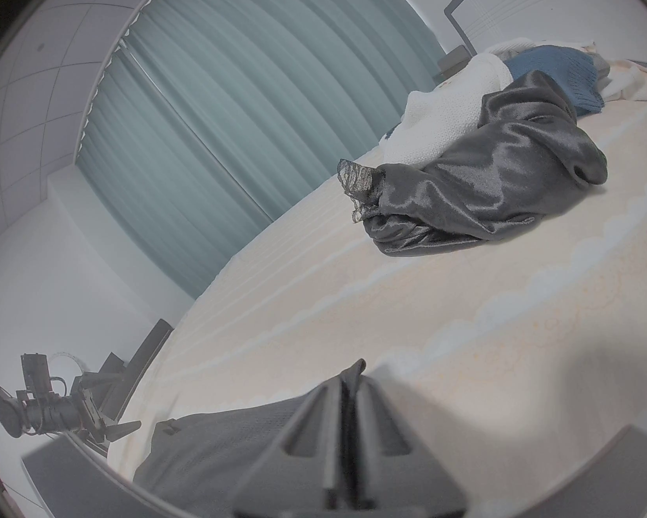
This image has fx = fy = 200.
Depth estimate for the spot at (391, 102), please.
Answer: 106.3 centimeters
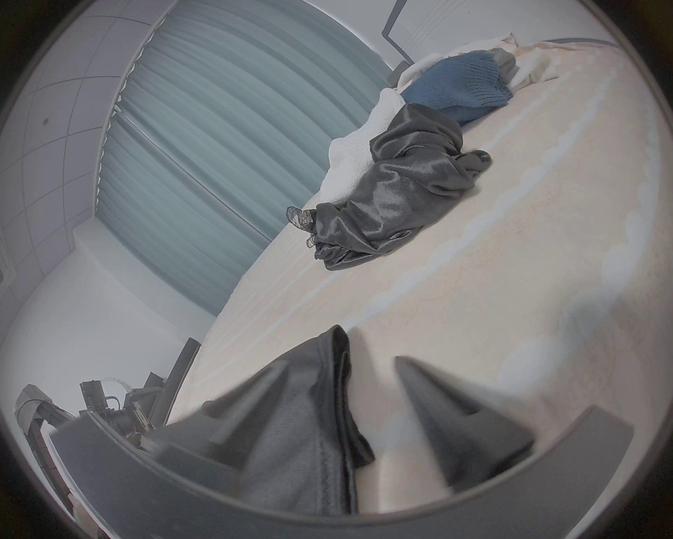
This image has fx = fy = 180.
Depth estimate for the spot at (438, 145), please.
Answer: 11.0 centimeters
